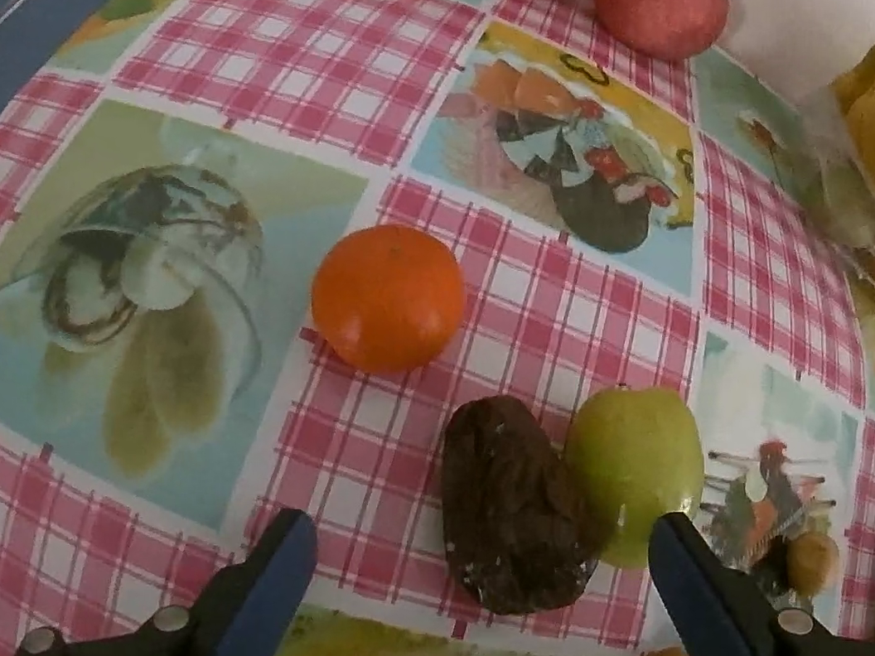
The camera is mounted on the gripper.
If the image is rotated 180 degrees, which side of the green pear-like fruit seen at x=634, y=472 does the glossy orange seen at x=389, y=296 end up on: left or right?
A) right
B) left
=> A)
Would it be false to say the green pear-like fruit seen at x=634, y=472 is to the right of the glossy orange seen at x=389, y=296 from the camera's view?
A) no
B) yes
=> A)
